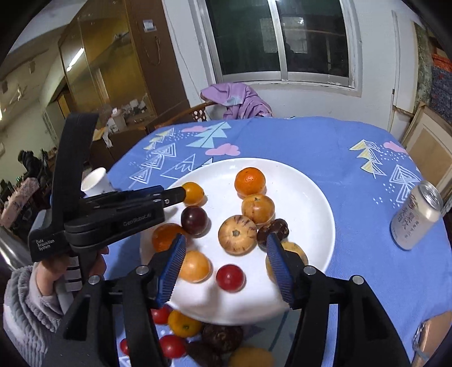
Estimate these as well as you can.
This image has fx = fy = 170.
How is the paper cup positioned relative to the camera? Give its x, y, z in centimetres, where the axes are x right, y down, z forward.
(-25.8, -1.7, 27.3)

